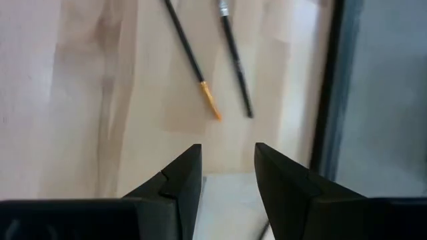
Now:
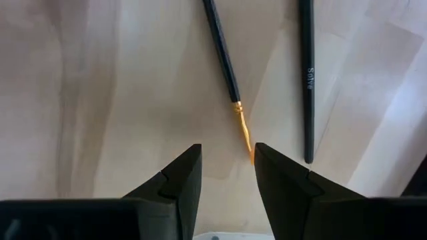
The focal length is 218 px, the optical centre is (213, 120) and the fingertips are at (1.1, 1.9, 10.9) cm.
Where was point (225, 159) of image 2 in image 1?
[200, 120]
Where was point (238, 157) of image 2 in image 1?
[209, 118]
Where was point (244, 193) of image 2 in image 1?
[217, 144]
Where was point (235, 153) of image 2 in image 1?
[206, 115]
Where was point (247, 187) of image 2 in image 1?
[218, 139]
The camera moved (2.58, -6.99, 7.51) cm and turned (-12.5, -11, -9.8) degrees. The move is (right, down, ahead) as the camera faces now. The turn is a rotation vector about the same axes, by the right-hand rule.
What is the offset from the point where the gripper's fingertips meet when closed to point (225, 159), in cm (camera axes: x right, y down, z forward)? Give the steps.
Same point in image 1: (200, 120)
Lens distortion: small
With the camera's turn undone = (200, 120) rotated by (12.5, 11, 9.8) degrees = (247, 73)
Disparity in y = 73 - 159 = -86 px
Pixels from centre = 73 - 120 = -47 px
Depth = (focal length * move down - pixels from centre * move ahead) / disparity = (218 * (-6.99) - (-47) * 7.51) / (-86) = (-1523.82 - (-352.97)) / (-86) = -1170.85 / (-86) = 13.6 cm
Right of the camera = (x - centre x) * depth / focal length = (225 - 213) * 13.6 / 218 = 0.7 cm
Down from the camera = (y - centre y) * depth / focal length = (159 - 120) * 13.6 / 218 = 2.4 cm
Offset = (right, down, depth) - fingertips = (0.7, 2.4, 13.6) - (1.1, 1.9, 10.9) = (-0.4, 0.5, 2.7) cm
Is that point where the fingertips would close? no
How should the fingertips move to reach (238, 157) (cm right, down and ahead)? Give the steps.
Same point in image 1: (209, 118)
Lens distortion: small
With the camera's turn undone = (209, 118) rotated by (12.5, 11, 9.8) degrees = (256, 72)
Disparity in y = 72 - 157 = -85 px
Pixels from centre = 72 - 120 = -48 px
Depth = (focal length * move down - pixels from centre * move ahead) / disparity = (218 * (-6.99) - (-48) * 7.51) / (-85) = (-1523.82 - (-360.48)) / (-85) = -1163.34 / (-85) = 13.7 cm
Right of the camera = (x - centre x) * depth / focal length = (238 - 213) * 13.7 / 218 = 1.6 cm
Down from the camera = (y - centre y) * depth / focal length = (157 - 120) * 13.7 / 218 = 2.3 cm
Offset = (right, down, depth) - fingertips = (1.6, 2.3, 13.7) - (1.1, 1.9, 10.9) = (0.5, 0.4, 2.8) cm
Is that point where the fingertips would close? no
